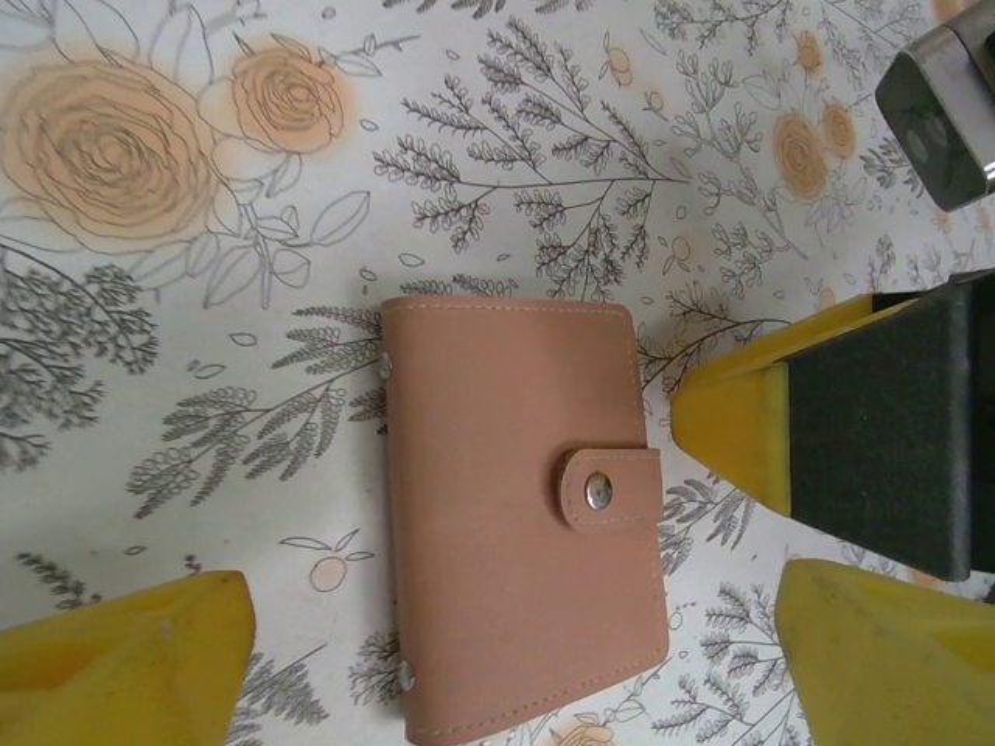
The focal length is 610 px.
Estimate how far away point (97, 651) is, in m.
0.072
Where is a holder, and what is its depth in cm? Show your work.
Position in the image: (521, 575)
Opposite edges: (515, 298), (537, 716)
Size in the image = √((537 - 515)² + (716 - 298)²) = 419 px
Real size ≈ 10.3 cm
Depth = focal length · real size / size in the image = 610 · 10.3 / 419 = 15.0 cm
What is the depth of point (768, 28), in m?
0.265
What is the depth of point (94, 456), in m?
0.121
